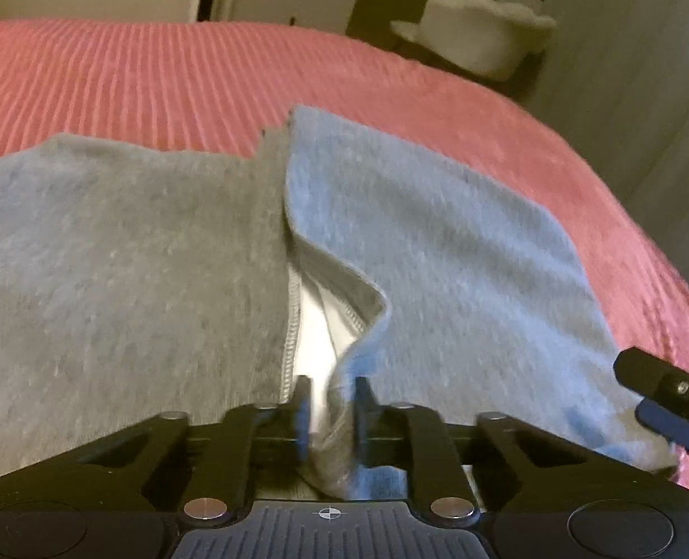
is point column 510, row 317 nearer to camera compared to the pink ribbed bedspread at column 159, row 66
(yes/no) Answer: yes
Point column 211, row 320 closer than point column 177, row 524? (yes/no) Answer: no
